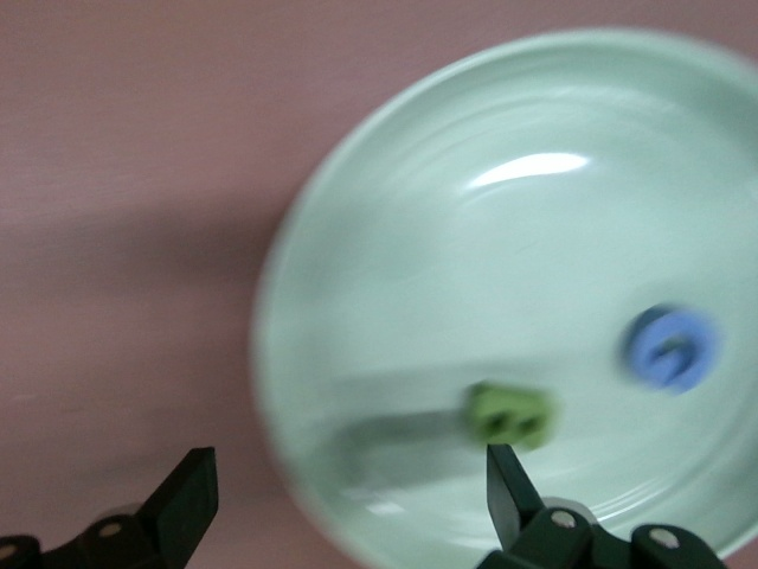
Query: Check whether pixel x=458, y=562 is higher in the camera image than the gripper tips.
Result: No.
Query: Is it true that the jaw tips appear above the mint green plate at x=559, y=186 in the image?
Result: No.
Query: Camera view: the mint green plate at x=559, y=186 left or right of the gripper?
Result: Right.
